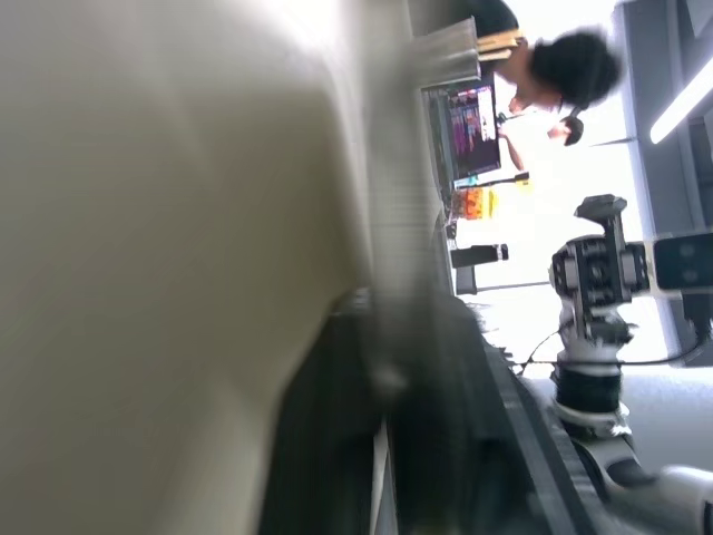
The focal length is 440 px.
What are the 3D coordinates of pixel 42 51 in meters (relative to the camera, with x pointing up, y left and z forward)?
(0.032, 0.047, 0.065)

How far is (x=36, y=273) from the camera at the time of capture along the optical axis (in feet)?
0.205

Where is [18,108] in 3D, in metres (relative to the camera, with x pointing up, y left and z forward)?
(0.022, 0.047, 0.061)

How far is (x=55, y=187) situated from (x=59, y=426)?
4.0 centimetres

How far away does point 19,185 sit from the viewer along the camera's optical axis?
0.198 ft

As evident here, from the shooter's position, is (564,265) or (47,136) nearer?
(47,136)

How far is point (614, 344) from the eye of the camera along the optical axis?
0.391m

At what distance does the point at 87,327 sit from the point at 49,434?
18mm

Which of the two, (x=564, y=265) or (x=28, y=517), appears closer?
(x=28, y=517)

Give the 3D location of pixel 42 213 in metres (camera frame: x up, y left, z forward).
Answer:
(0.008, 0.046, 0.064)

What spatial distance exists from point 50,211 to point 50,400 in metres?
0.032

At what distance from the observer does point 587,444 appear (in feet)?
1.323

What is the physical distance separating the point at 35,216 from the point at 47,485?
41mm

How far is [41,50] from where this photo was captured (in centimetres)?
6.4

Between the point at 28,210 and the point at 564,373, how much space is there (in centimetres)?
45.2

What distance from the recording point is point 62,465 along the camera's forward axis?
0.239ft

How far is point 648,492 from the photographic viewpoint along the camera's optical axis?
0.361m

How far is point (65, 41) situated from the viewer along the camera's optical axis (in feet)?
0.223

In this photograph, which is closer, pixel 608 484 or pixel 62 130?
pixel 62 130

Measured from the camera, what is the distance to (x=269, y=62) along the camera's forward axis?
119mm

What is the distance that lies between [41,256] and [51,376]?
0.022 meters
